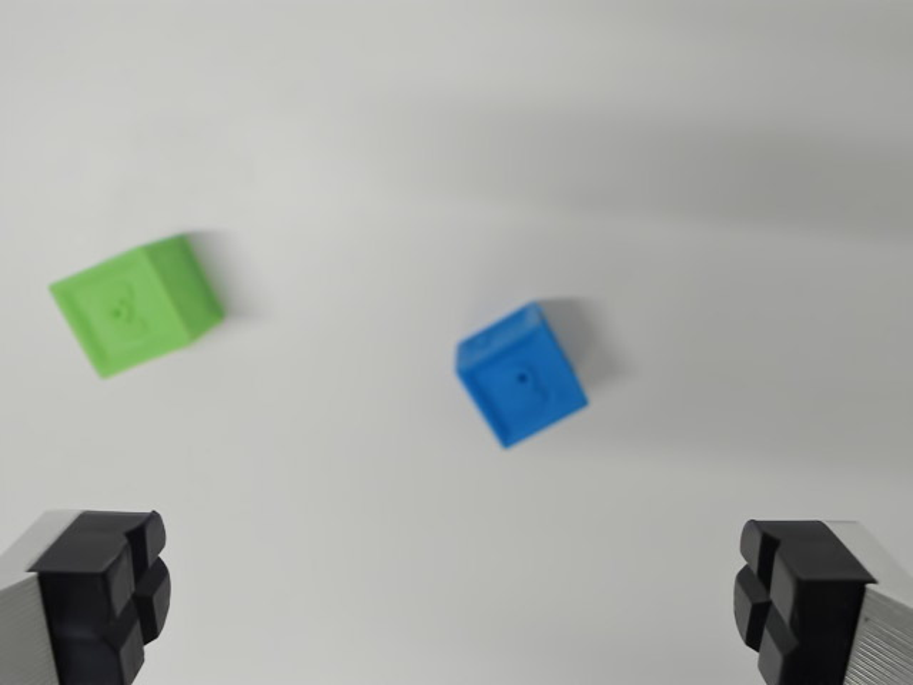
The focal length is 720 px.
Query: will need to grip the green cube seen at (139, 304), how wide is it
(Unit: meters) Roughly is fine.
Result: I'd put it at 0.05 m.
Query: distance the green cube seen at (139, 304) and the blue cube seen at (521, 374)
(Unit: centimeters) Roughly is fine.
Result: The distance is about 20 cm.
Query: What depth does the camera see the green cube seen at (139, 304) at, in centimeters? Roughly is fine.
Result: That's 38 cm.
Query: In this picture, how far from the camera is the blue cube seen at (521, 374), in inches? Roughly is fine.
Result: Depth: 15 in.
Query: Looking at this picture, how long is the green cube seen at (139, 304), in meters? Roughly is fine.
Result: About 0.08 m, I think.
